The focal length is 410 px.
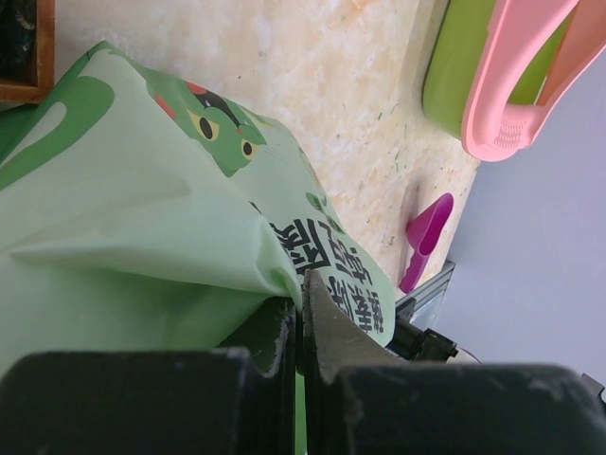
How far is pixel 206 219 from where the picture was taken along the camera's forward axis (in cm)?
10.9

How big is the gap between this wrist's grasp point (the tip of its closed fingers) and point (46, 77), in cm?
13.7

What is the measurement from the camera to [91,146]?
0.383 feet

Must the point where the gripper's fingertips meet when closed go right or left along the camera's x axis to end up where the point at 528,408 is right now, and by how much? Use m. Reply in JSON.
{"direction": "right", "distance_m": 0.017}

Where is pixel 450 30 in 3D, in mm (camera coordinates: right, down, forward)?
(175, -233, 482)

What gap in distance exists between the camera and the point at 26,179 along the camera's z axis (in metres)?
0.109

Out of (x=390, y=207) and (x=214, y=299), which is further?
(x=390, y=207)

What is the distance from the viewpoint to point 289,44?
326mm

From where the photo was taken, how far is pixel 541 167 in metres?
0.833

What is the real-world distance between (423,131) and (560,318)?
0.588m

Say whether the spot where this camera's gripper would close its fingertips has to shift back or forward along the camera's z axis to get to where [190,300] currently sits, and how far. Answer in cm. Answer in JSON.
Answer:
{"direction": "back", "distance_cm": 3.2}

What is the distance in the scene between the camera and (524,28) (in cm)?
41.5

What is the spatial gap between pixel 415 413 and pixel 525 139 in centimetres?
68.1

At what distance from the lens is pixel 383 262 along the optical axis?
656mm

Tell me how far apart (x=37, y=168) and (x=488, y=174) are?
36.78 inches

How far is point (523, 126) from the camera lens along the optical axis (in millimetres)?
593

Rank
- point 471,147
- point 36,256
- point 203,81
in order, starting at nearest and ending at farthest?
point 36,256 < point 203,81 < point 471,147

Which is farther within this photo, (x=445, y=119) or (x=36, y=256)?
(x=445, y=119)

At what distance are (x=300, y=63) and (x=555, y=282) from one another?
31.21 inches

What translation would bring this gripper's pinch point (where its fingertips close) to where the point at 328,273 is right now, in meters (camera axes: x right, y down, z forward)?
(0.011, 0.001, 0.029)

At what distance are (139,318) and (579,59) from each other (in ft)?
2.304

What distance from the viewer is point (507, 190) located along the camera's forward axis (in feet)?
2.908

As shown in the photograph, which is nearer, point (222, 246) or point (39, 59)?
point (222, 246)

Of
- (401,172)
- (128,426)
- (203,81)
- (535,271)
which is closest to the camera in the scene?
(128,426)

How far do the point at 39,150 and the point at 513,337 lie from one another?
1047 millimetres

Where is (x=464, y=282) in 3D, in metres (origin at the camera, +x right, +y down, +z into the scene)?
(0.394, 0.133, 0.997)

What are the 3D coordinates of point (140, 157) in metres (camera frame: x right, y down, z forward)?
(-0.046, -0.020, 0.116)
